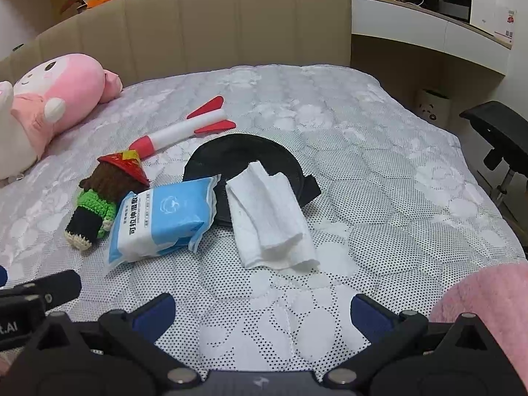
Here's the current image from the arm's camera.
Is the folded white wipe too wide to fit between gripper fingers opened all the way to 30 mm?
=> Yes
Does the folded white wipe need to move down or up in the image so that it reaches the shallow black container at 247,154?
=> Up
